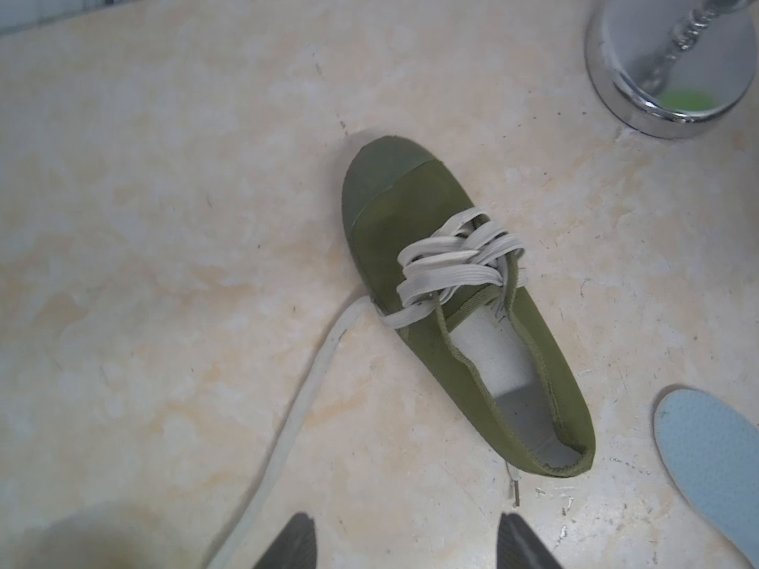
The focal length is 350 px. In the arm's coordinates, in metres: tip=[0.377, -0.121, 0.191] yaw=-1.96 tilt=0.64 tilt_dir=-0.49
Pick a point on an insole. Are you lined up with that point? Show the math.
Insole: at (730, 475)
Spot straight below the gripper: (377, 434)
Gap right in the image ~ 0.278 m
Gap up in the image ~ -0.033 m
Image right, in the arm's axes = (cos(yaw), sin(yaw)) = (cos(-1.96), sin(-1.96)) = (-0.379, -0.925)
Image up, in the arm's axes = (-sin(yaw), cos(yaw)) = (0.925, -0.379)
Move = gap right * image right + gap up * image up = 0.278 * (-0.379, -0.925) + (-0.033) * (0.925, -0.379) = (-0.136, -0.245) m
Target = tip + move = (0.377, -0.121) + (-0.136, -0.245) = (0.241, -0.366) m
Length of the move = sqrt((-0.136)**2 + (-0.245)**2) = 0.280 m
Lined up (within 0.02 m)? 0.280 >= 0.02, so no
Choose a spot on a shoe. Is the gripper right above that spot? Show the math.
Shoe: at (436, 258)
Spot straight below the gripper: (377, 434)
Gap right in the image ~ 0.031 m
Gap up in the image ~ 0.100 m
Image right, in the arm's axes = (cos(yaw), sin(yaw)) = (cos(-1.96), sin(-1.96)) = (-0.379, -0.925)
Image up, in the arm's axes = (-sin(yaw), cos(yaw)) = (0.925, -0.379)
Move = gap right * image right + gap up * image up = 0.031 * (-0.379, -0.925) + 0.100 * (0.925, -0.379) = (0.081, -0.067) m
Target = tip + move = (0.377, -0.121) + (0.081, -0.067) = (0.458, -0.188) m
Length of the move = sqrt(0.081**2 + (-0.067)**2) = 0.105 m
Lined up (within 0.02 m)? 0.105 >= 0.02, so no
